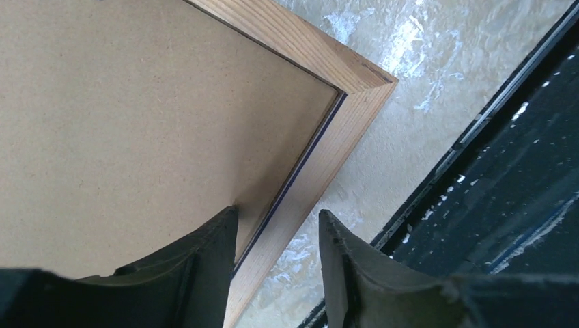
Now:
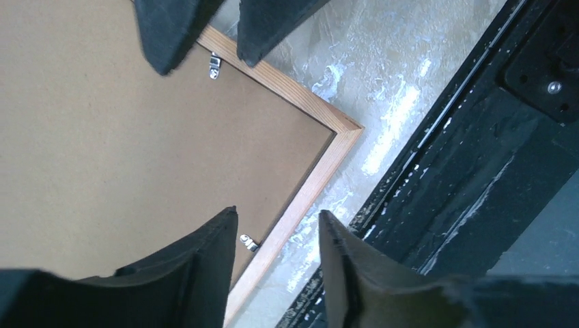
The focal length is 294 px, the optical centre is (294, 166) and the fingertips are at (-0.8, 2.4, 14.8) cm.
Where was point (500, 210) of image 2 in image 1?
[575, 236]
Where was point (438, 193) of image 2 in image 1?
[488, 213]
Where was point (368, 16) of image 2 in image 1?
out of view
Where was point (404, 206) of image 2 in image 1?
[436, 231]
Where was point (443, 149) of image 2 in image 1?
[506, 151]
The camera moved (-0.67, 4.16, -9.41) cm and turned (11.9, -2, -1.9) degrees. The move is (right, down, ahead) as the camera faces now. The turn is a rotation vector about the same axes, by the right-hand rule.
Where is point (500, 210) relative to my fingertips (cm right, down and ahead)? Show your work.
Same point in image 1: (575, 236)
Lens distortion: small
Without the rotation = (575, 236) rotated by (-11.9, 2, 1.9) degrees = (616, 320)
Disparity in x = 616 - 500 = 116 px
Pixels from centre = 616 - 294 = 322 px
Depth = (focal length * move right - pixels from centre * move ahead) / disparity = (294 * (-0.67) - 322 * (-9.41)) / 116 = (-196.98 - (-3030.02)) / 116 = 2833.04 / 116 = 24.4 cm
Right of the camera ~ 17.3 cm
Down from the camera ~ 3.7 cm
From the fingertips = (right, down, depth) - fingertips = (17.3, 3.7, 24.4) - (-0.8, 2.4, 14.8) = (18.1, 1.3, 9.6) cm
Is that point where the fingertips would close? no
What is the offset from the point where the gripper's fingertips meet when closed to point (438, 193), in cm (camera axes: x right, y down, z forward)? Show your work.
Same point in image 1: (488, 213)
Lens distortion: small
Without the rotation = (488, 213) rotated by (-11.9, 2, 1.9) degrees = (513, 288)
Disparity in y = 288 - 193 = 95 px
Pixels from centre = 288 - 166 = 122 px
Depth = (focal length * move down - pixels from centre * move ahead) / disparity = (294 * 4.16 - 122 * (-9.41)) / 95 = (1223.04 - (-1148.02)) / 95 = 2371.06 / 95 = 25.0 cm
Right of the camera = (x - centre x) * depth / focal length = (438 - 294) * 25.0 / 294 = 12.2 cm
Down from the camera = (y - centre y) * depth / focal length = (193 - 166) * 25.0 / 294 = 2.3 cm
From the fingertips = (right, down, depth) - fingertips = (12.2, 2.3, 25.0) - (-0.8, 2.4, 14.8) = (13.0, -0.1, 10.2) cm
Is that point where the fingertips would close? no
